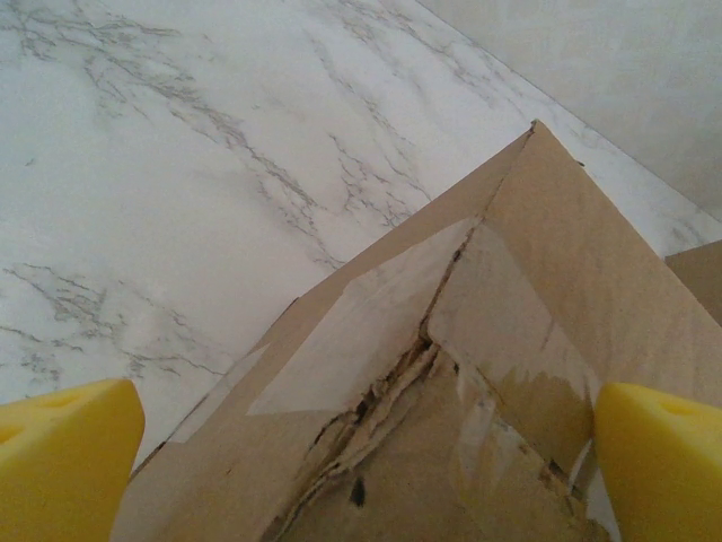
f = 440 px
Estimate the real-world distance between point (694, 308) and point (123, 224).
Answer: 22.5 cm
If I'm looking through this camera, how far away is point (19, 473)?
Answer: 6.4 cm
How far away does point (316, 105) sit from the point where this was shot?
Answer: 28.8 cm
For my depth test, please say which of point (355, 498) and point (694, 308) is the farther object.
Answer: Point (694, 308)
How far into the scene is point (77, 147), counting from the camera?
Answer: 20.8 cm
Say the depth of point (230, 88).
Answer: 26.1 cm
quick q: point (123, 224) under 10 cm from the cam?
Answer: No
